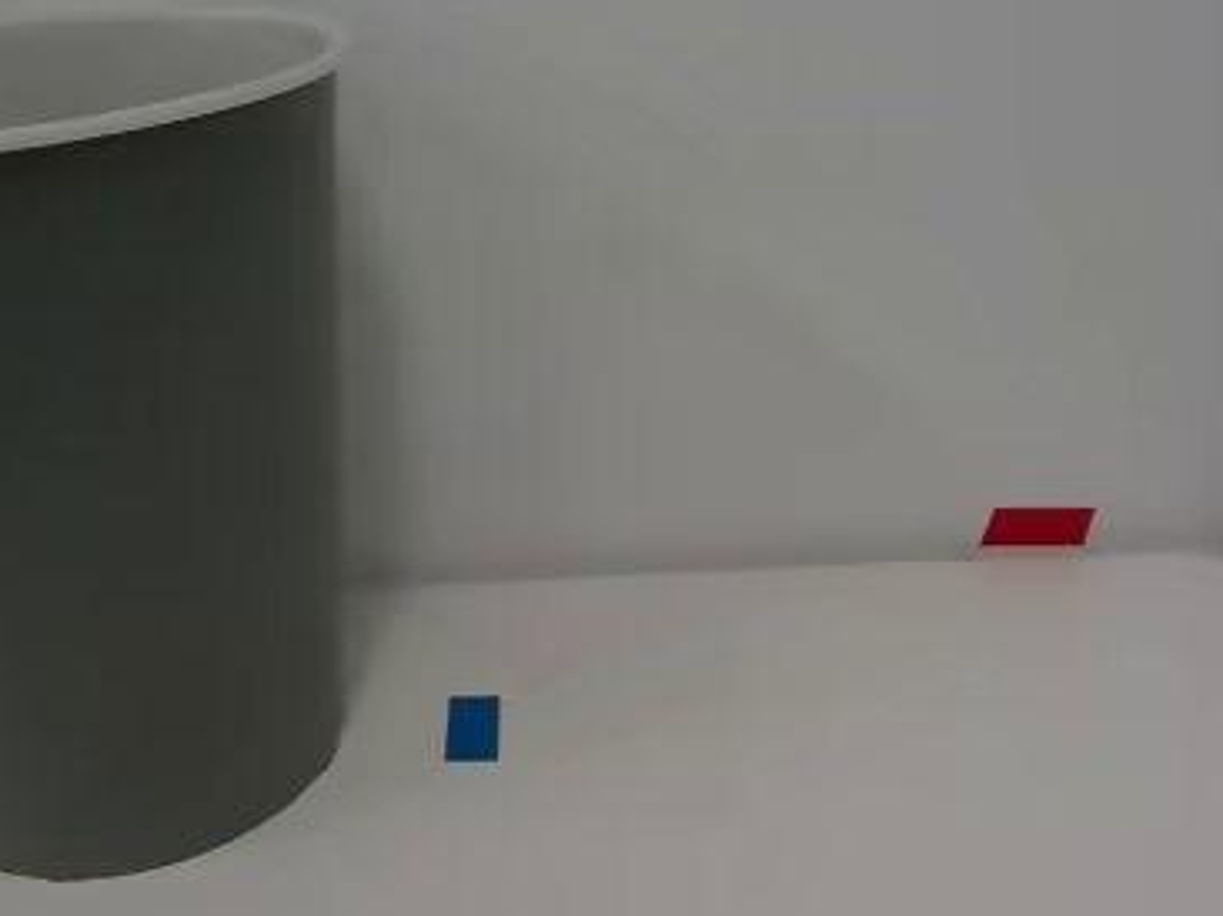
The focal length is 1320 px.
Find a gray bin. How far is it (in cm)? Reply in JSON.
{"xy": [48, 402], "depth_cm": 32.3}
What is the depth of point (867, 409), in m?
0.538
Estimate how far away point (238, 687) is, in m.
0.402
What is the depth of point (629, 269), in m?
0.500
